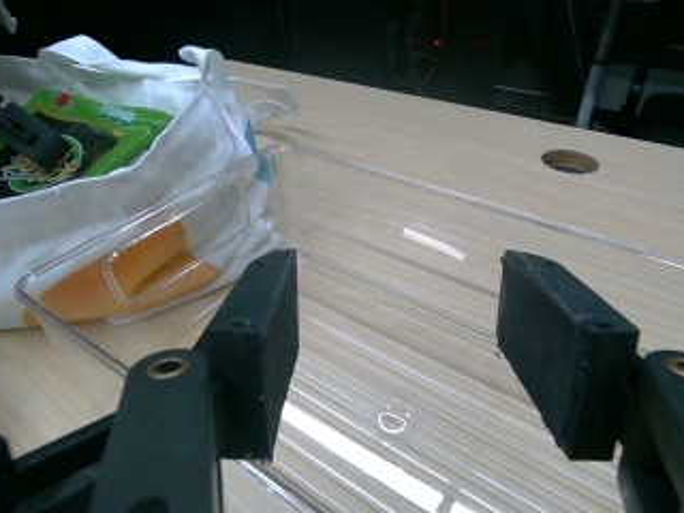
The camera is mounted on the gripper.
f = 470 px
The depth at pixel column 580, row 328 is 3 inches.
Seen from the camera, pixel column 430, row 56 lies at a depth of 71 inches.
The estimated depth of pixel column 648, row 197 from the camera is 14 inches.
Measured from the camera, pixel column 535, row 37 is 67 inches away.
A string stretched from pixel column 430, row 56 to pixel column 648, row 197 would measure 64 inches.
